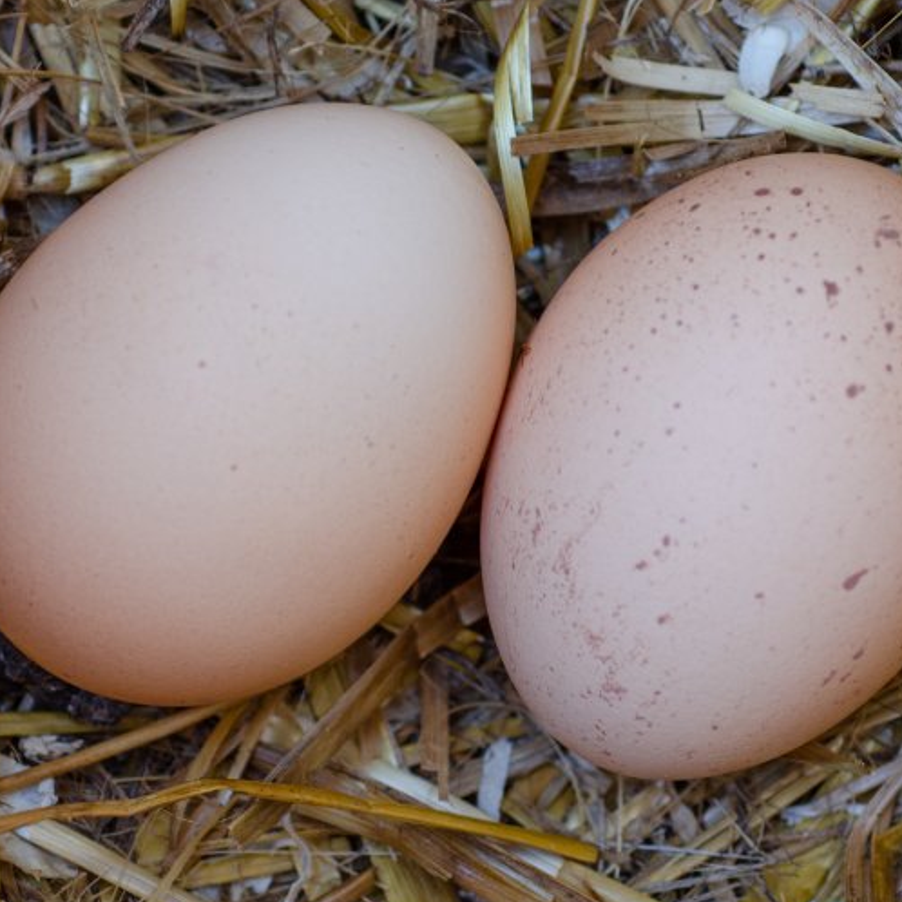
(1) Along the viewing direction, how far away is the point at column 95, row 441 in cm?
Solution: 17.7cm
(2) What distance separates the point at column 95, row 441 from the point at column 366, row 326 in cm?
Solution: 2.5cm
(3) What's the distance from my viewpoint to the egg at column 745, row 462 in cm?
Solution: 17.5cm
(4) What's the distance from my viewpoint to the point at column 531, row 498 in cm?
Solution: 18.5cm
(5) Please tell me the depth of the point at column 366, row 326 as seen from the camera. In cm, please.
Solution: 17.8cm
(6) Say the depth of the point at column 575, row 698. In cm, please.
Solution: 18.7cm
